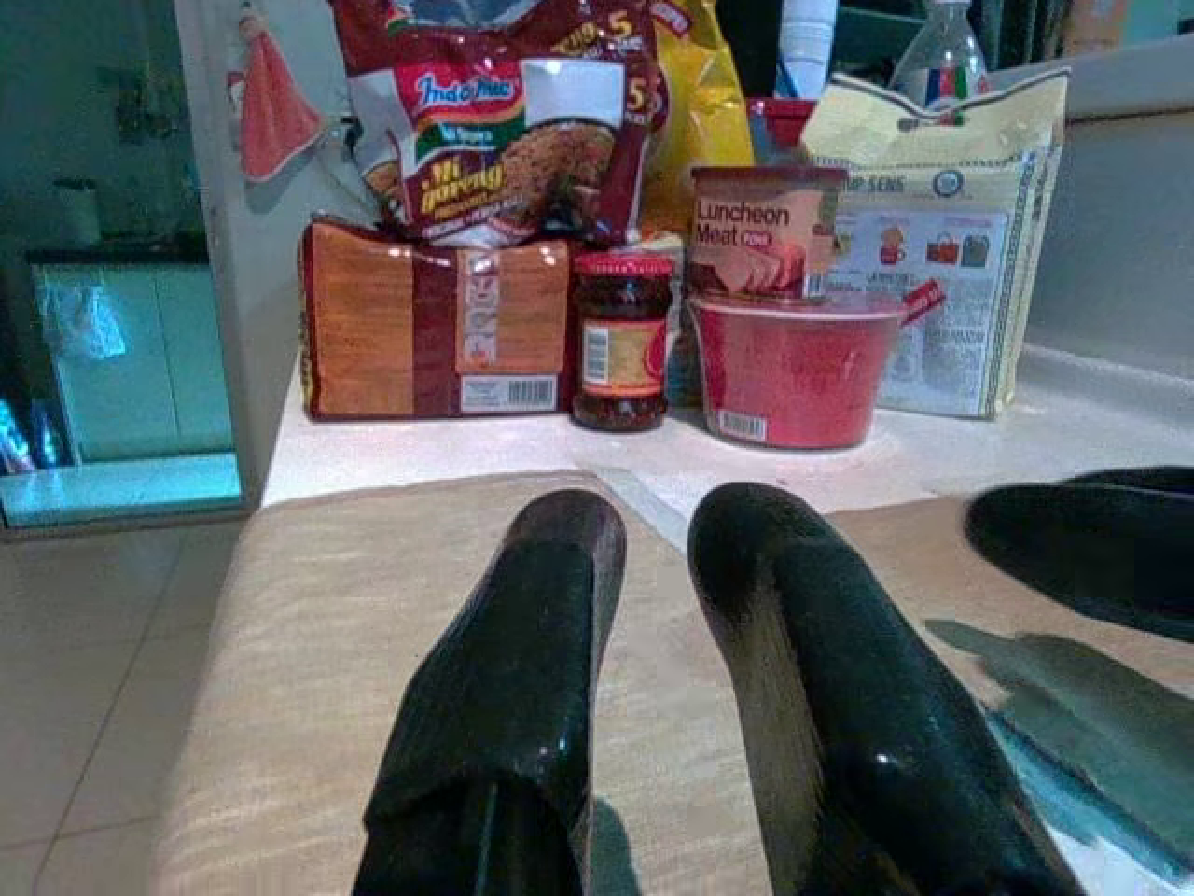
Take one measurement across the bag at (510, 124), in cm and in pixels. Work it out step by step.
Real size ≈ 16.6 cm
Edges: (362, 124), (648, 124)
Size in the image = 648 - 362 = 286 px
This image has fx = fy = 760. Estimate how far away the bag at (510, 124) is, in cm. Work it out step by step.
Distance = focal length · real size / size in the image = 760 · 16.6 / 286 = 44.1 cm
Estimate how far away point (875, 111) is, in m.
0.504
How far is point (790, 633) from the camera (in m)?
0.069
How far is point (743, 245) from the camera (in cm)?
44.9
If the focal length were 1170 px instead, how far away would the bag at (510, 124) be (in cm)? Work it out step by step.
Distance = focal length · real size / size in the image = 1170 · 16.6 / 286 = 67.9 cm
